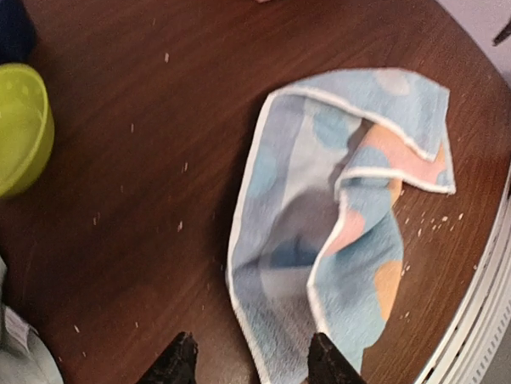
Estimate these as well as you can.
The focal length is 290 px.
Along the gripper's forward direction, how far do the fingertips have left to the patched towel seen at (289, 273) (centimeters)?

10.9 cm.

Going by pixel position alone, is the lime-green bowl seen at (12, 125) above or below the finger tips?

In the photo, the lime-green bowl seen at (12, 125) is above the finger tips.

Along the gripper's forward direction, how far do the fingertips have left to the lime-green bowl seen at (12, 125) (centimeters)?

13.6 cm.

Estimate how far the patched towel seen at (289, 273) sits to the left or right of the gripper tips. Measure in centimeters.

Close to 2.9 cm to the right.

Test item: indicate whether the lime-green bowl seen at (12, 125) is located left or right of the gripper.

left

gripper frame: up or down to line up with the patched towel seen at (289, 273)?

You'd move down.

